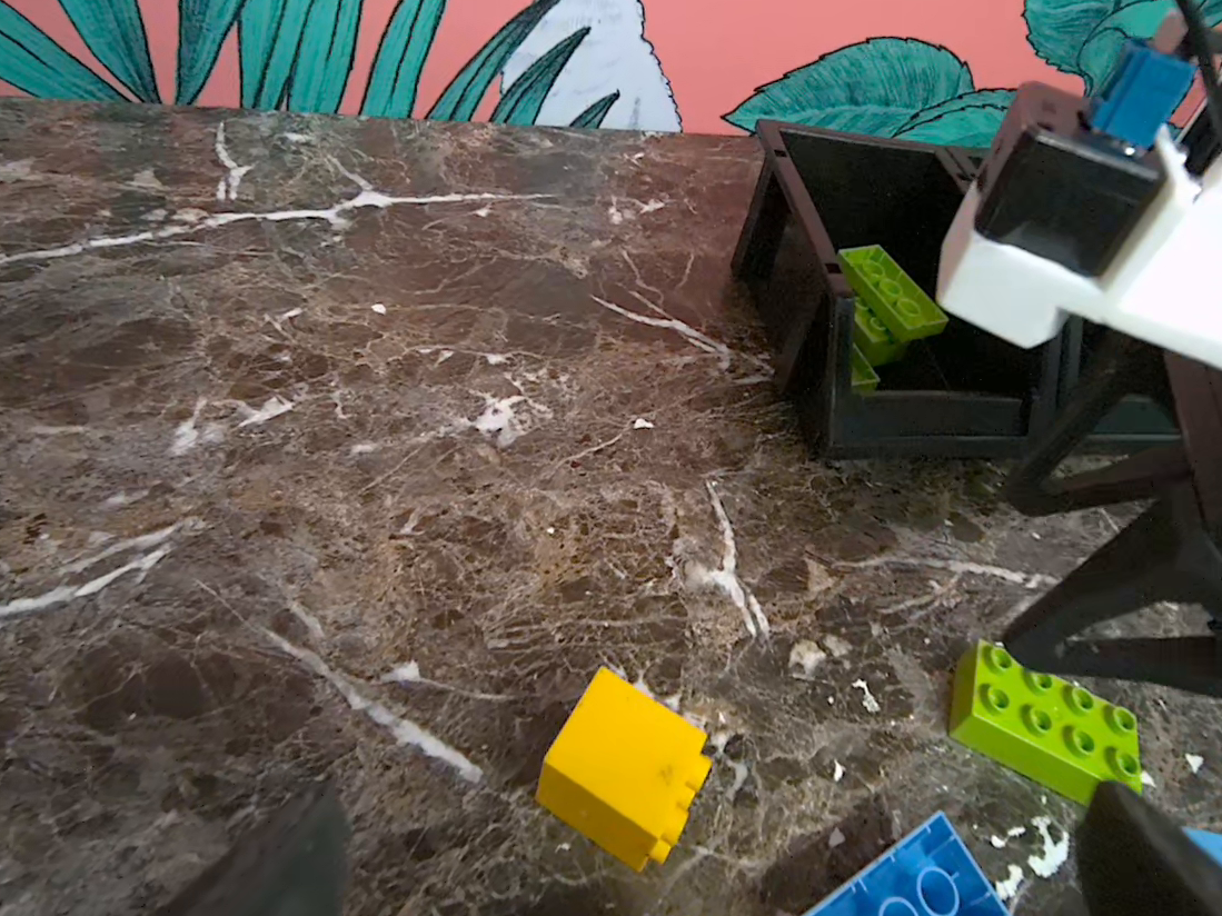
Before the grasp: does the yellow studded plastic brick @ (x=626, y=768) fit within a 2 cm grip aperture? -> No
the depth at the green lego @ (x=1026, y=717) in cm? -> 27.0
In three-dimensional space, how far apart are the yellow studded plastic brick @ (x=626, y=768) and the green lego @ (x=1026, y=717) in cm? -> 14.9
